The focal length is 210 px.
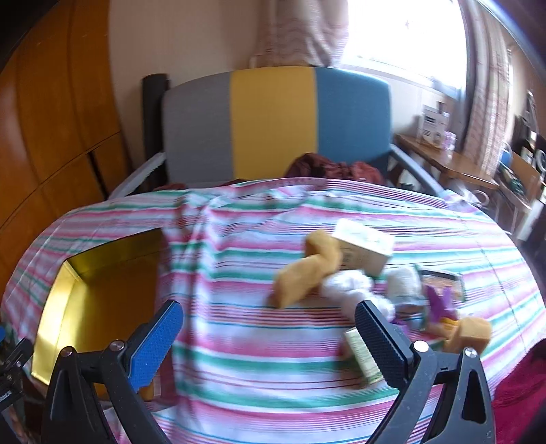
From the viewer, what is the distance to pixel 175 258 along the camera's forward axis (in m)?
0.346

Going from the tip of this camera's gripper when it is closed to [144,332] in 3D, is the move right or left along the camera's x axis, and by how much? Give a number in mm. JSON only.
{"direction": "left", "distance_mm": 57}

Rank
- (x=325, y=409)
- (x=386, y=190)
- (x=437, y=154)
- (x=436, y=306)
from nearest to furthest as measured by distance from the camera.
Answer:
(x=325, y=409)
(x=436, y=306)
(x=386, y=190)
(x=437, y=154)

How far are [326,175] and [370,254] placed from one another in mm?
392

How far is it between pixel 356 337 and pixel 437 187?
685mm

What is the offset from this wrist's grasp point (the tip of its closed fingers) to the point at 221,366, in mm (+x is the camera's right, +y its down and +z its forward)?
(-55, 112, 77)

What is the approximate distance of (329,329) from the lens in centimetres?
24.5

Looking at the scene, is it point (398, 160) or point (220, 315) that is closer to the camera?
point (220, 315)

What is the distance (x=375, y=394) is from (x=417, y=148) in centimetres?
112.2

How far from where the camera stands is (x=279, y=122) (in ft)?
2.695

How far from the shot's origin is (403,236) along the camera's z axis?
0.368 m

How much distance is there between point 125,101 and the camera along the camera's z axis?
941mm

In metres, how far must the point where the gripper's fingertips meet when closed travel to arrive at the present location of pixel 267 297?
0.163

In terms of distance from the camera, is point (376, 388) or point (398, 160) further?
point (398, 160)

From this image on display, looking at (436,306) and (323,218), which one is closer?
(436,306)

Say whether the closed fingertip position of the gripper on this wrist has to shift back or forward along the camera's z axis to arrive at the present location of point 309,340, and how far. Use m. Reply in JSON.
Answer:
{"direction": "forward", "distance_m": 0.106}

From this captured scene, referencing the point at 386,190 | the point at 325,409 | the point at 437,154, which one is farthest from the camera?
the point at 437,154

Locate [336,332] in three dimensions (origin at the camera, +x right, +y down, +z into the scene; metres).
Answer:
(0.087, 0.121, 0.241)

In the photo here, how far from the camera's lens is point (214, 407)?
16.7 centimetres

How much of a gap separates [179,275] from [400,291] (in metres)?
0.333

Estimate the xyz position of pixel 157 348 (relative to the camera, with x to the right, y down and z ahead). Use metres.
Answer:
(-0.052, 0.051, 0.078)

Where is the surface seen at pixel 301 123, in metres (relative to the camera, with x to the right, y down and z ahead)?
(0.146, -0.503, 0.814)

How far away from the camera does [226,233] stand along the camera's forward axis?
0.395 m

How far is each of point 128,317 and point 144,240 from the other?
5.57 inches

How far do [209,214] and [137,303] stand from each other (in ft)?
0.755

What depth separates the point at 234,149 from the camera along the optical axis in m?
0.900

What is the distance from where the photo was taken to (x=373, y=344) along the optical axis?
0.082 meters
